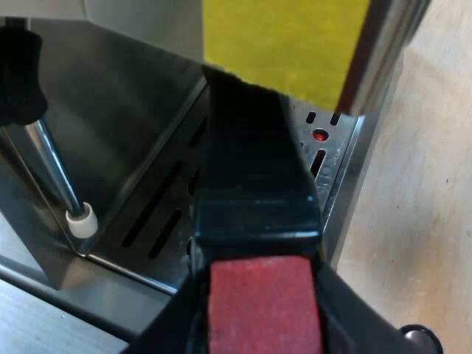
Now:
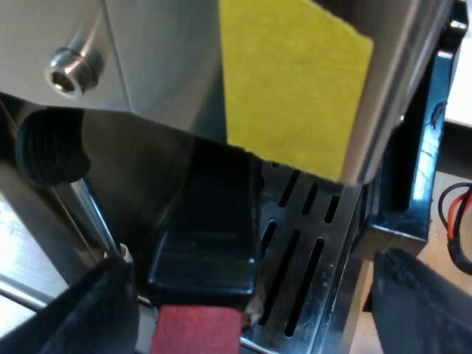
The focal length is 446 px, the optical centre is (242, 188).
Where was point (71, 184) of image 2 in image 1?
[26, 128]
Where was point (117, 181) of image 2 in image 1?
[80, 133]
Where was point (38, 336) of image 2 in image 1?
on the gripper
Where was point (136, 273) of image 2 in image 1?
[101, 235]
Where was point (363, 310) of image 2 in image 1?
hidden
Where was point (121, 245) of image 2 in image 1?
[84, 203]
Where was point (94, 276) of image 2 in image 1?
on the gripper
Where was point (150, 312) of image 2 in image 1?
[115, 276]
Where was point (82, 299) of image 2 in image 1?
on the gripper
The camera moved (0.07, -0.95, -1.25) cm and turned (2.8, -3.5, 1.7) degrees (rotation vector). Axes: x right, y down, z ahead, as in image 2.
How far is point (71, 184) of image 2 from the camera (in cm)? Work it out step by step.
Same point in image 1: (26, 128)
Lens distortion: small
Corrected for the turn = (26, 128) rotated by (-2.8, 3.5, -1.7) degrees = (58, 157)
Parallax in y = 157 - 184 = -27 px
Pixels from centre = 157 - 188 = -31 px
Depth = (focal length * move down - pixels from centre * move ahead) / parallax = (446 * (-0.95) - (-31) * (-1.25)) / (-27) = (-423.7 - 38.75) / (-27) = -462.45 / (-27) = 17.1 cm
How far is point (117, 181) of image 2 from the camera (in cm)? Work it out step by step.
Same point in image 1: (80, 133)
Lens distortion: small
Corrected for the turn = (80, 133) rotated by (-2.8, 3.5, -1.7) degrees = (110, 160)
Parallax in y = 160 - 181 = -21 px
Pixels from centre = 160 - 188 = -28 px
Depth = (focal length * move down - pixels from centre * move ahead) / parallax = (446 * (-0.95) - (-28) * (-1.25)) / (-21) = (-423.7 - 35) / (-21) = -458.7 / (-21) = 21.8 cm
